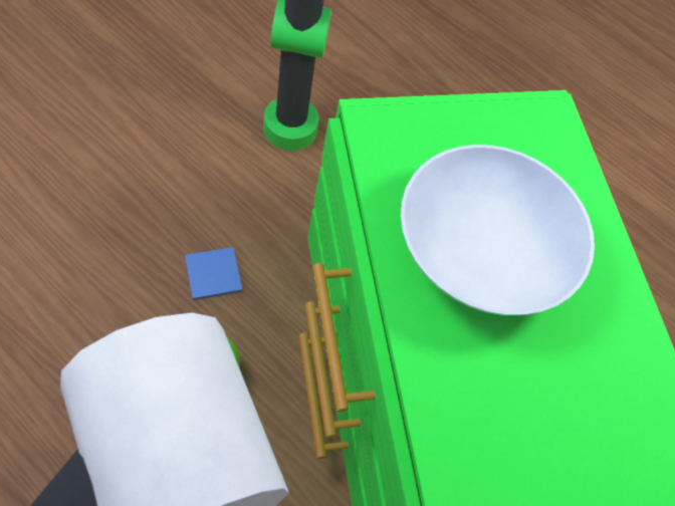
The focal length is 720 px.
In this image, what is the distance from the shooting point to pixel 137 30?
110.5 cm

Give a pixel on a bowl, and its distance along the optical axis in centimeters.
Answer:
(497, 230), 68.1 centimeters

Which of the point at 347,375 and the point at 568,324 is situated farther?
the point at 347,375

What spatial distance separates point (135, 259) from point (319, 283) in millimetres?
336

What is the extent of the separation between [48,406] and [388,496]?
41.9cm

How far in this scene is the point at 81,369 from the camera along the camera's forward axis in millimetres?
406

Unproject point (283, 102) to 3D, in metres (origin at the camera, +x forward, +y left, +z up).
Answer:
(0.968, 0.072, 0.201)

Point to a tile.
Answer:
(213,273)

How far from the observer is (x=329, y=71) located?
1114 mm

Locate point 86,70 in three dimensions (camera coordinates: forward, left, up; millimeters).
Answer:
(1055, 366, 266)

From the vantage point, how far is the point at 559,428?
0.596 metres

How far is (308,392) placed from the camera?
0.807m

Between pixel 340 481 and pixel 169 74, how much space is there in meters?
0.634

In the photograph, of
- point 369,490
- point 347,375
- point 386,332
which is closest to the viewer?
point 386,332

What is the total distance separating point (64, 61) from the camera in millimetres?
1058

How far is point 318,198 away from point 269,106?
24.1cm

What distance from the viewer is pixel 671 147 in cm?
112.8

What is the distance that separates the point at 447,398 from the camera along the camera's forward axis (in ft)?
1.957

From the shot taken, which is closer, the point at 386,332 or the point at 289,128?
the point at 386,332
